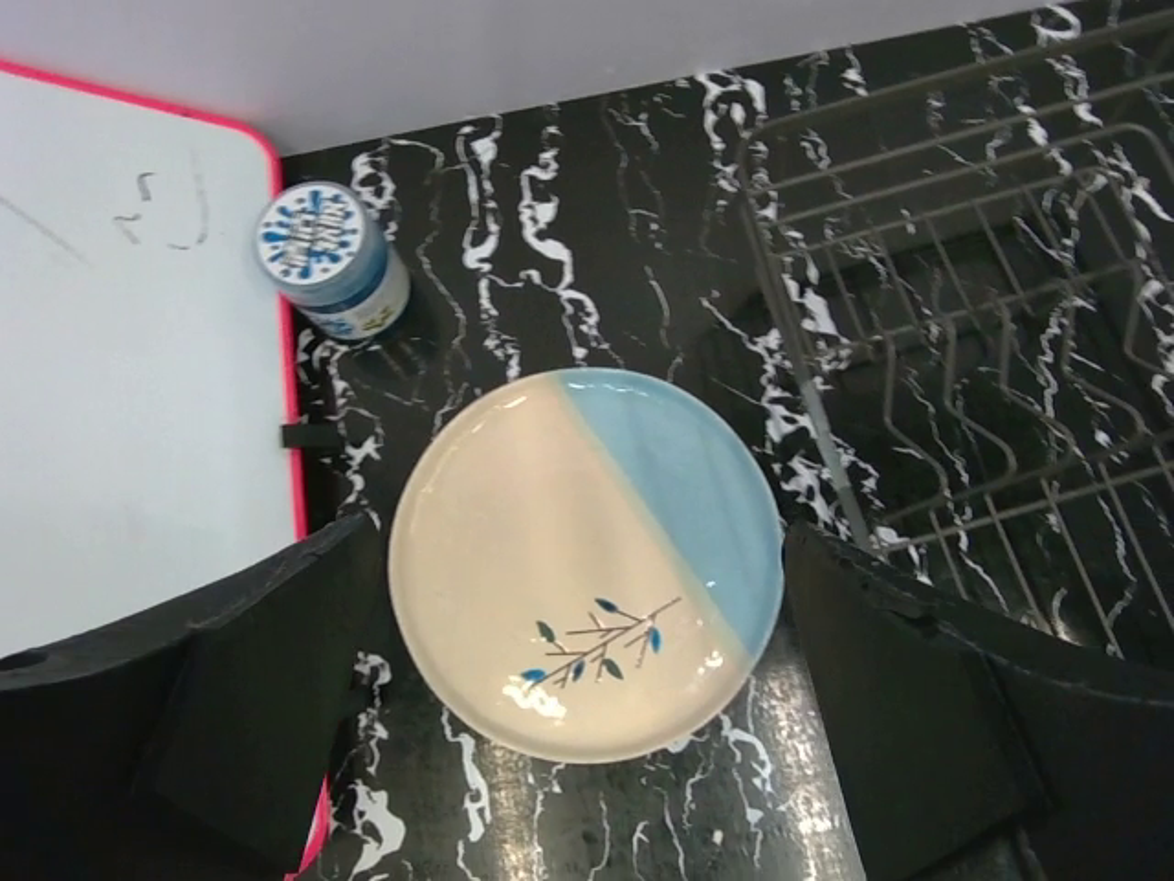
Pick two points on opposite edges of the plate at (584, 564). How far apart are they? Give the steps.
Physical span ≈ 20.8 cm
Edge pixels: (586, 369), (586, 762)
Span in the image = 762 - 369 = 393 px
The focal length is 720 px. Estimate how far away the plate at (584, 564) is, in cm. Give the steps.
Distance from the camera = focal length * physical span / span in the image = 720 * 20.8 / 393 = 38.1 cm
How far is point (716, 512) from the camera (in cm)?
38.5
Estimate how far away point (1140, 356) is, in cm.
39.8
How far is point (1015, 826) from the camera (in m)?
0.071
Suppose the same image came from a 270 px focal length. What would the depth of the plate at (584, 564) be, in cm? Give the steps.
Distance from the camera = focal length * physical span / span in the image = 270 * 20.8 / 393 = 14.3 cm
